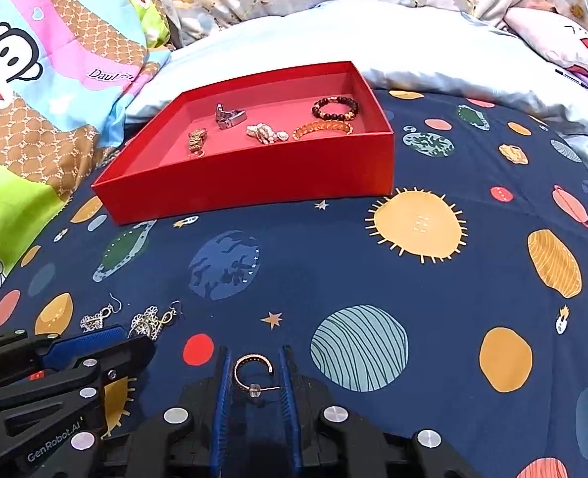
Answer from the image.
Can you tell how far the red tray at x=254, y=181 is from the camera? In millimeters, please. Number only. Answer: 215
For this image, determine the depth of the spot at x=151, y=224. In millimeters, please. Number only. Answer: 242
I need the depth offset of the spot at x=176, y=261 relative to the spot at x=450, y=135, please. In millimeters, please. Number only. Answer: -70
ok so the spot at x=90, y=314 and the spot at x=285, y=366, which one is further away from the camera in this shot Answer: spot at x=90, y=314
